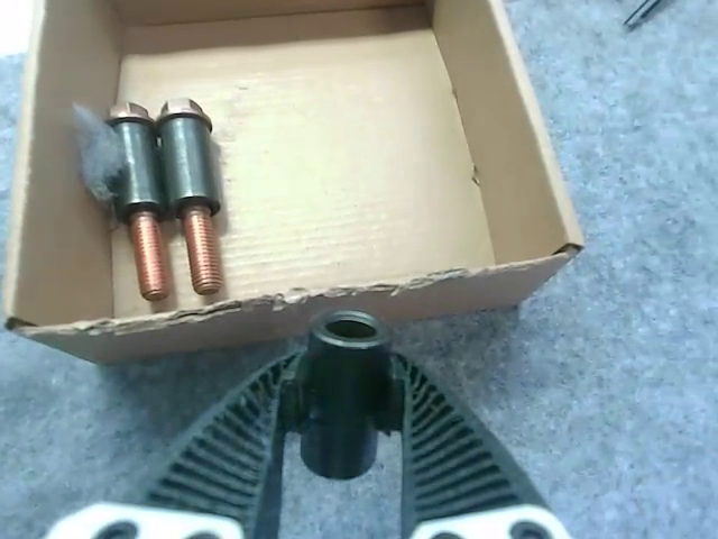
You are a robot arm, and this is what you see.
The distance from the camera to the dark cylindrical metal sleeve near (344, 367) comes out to 11.2 cm.
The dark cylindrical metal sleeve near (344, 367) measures 2.0 cm across.
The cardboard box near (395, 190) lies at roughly 19.8 cm from the camera.
